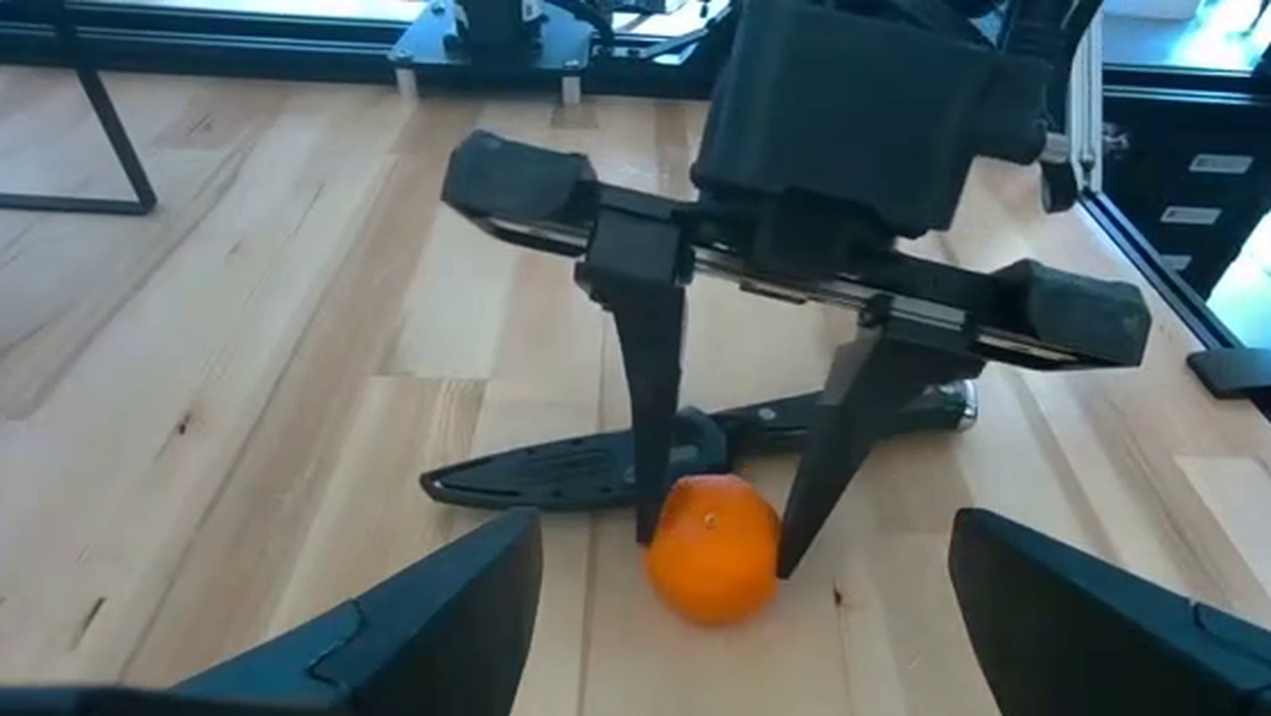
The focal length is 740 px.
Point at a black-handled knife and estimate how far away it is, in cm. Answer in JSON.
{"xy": [558, 466], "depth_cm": 23.8}
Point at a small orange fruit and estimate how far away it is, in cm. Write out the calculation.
Location: (712, 554)
Opposite edges: (706, 624), (719, 476)
Size in pixels = √((719 - 706)² + (624 - 476)²) = 149 px
Real size ≈ 4.2 cm
Depth = focal length · real size / size in pixels = 740 · 4.2 / 149 = 20.9 cm
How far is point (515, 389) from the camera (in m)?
0.281
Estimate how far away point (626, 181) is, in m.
0.409
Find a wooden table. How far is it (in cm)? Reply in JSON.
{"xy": [240, 364], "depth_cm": 28.1}
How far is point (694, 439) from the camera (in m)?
0.247
